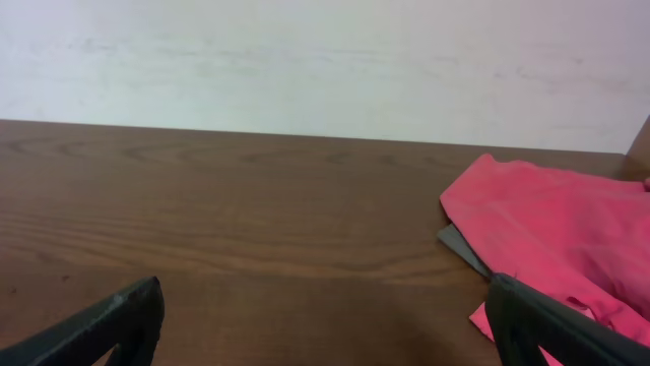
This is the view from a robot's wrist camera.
**How far is it from the fingertips to the red cloth at [551, 223] (cm)?**
38.9 cm.

